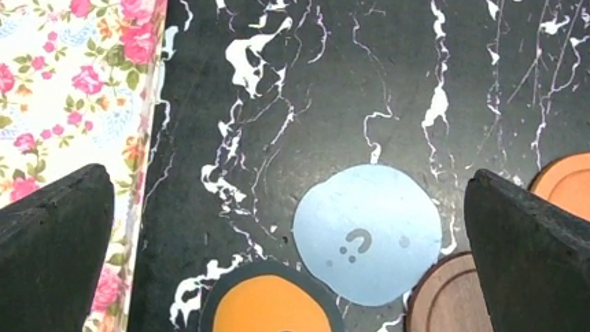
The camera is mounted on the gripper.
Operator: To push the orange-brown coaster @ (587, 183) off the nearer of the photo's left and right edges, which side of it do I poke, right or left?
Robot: Left.
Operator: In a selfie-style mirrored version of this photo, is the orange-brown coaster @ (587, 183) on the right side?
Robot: No.
